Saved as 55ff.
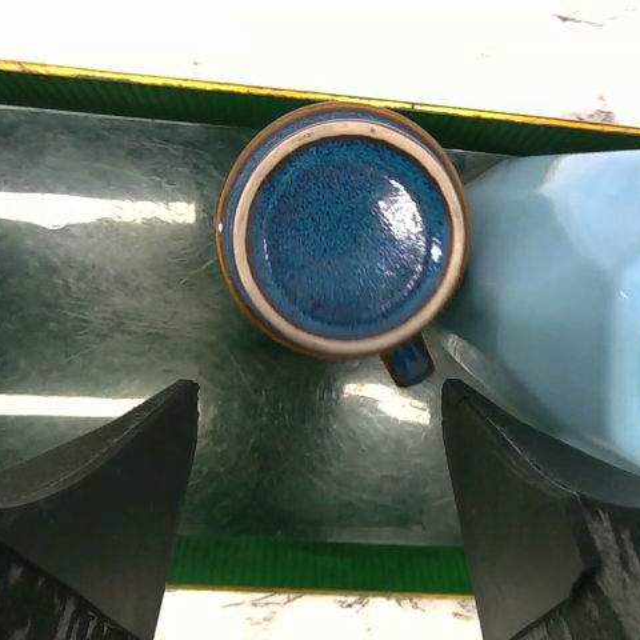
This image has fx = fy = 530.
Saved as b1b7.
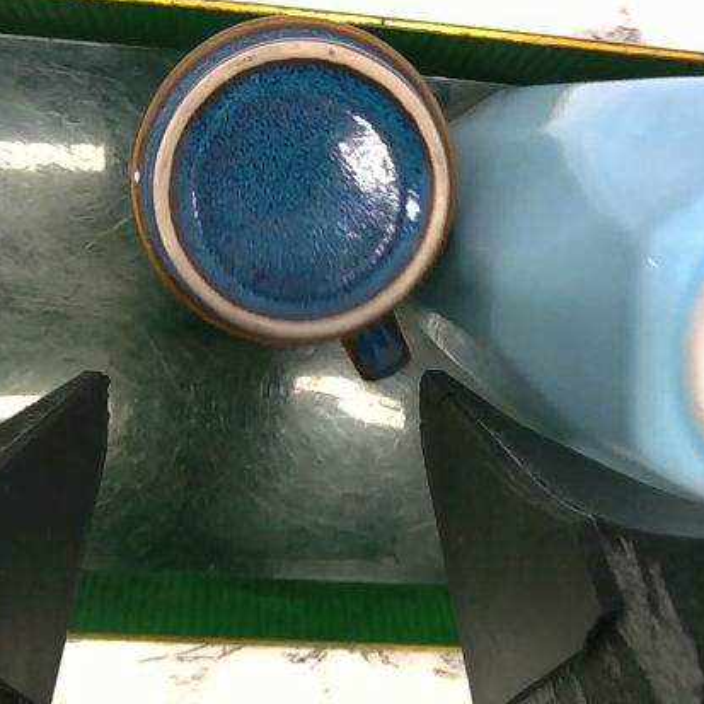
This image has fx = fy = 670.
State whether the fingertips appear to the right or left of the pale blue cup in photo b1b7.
Left.
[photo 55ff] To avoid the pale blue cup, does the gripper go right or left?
Left.
